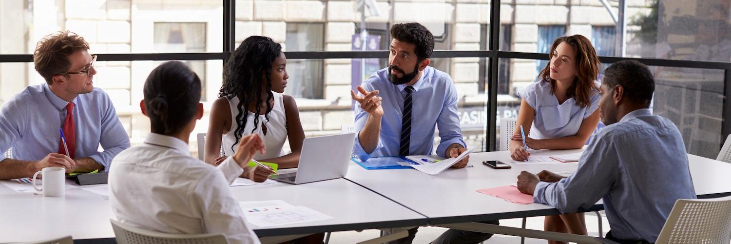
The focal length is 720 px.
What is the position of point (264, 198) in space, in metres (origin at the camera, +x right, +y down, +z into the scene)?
(-0.37, 0.28, 2.62)

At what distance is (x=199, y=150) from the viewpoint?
3.46 metres

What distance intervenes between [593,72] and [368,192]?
5.53 feet

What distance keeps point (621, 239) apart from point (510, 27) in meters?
3.30

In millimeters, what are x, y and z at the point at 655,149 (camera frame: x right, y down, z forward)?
(1011, 94, 2521)

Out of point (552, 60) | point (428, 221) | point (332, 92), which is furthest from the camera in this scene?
point (332, 92)

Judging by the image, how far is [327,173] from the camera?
9.71ft

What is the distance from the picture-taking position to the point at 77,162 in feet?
9.55

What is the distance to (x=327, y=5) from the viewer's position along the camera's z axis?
5410 millimetres

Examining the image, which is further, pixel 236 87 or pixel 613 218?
pixel 236 87

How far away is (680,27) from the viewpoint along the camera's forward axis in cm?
506

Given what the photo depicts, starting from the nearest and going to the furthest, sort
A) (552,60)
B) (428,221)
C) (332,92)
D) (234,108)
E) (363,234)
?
1. (428,221)
2. (234,108)
3. (552,60)
4. (363,234)
5. (332,92)

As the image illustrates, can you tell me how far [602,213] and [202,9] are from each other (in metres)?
3.13

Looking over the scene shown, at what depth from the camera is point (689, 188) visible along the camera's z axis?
263 centimetres

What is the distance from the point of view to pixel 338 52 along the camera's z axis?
5.17 m

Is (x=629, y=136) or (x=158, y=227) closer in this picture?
(x=158, y=227)

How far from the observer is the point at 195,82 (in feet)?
6.48

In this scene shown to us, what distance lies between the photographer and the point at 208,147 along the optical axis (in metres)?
3.11

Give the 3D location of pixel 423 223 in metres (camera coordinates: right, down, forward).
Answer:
(0.20, 0.34, 2.42)

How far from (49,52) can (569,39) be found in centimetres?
256

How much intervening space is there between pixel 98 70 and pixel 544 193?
3.32 m

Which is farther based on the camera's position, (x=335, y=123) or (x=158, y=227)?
(x=335, y=123)

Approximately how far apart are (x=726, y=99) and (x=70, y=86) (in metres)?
4.19
